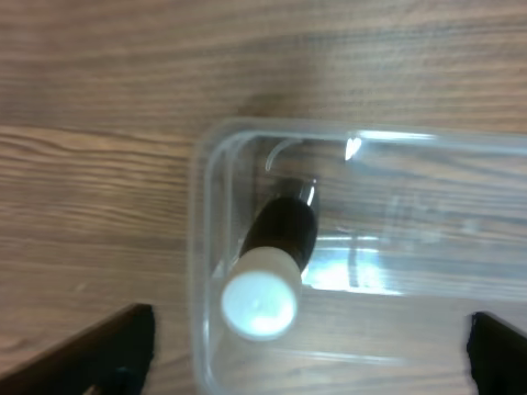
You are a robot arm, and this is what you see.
The horizontal direction the white ribbed cap at (262, 285) must move in the image to reach the container at (500, 224) is right.
Vertical direction in the photo, the white ribbed cap at (262, 285) to the container at (500, 224): up.
With the container at (500, 224) as reference, camera depth of the white ribbed cap at (262, 285): closer.
